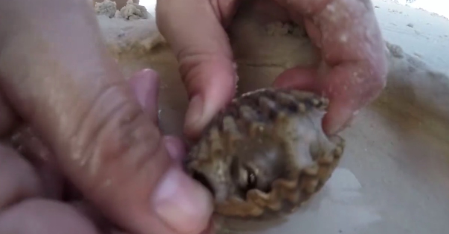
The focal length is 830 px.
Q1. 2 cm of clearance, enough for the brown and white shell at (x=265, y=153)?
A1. no

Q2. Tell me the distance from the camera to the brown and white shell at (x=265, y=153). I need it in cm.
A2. Roughly 23.6 cm from the viewpoint.

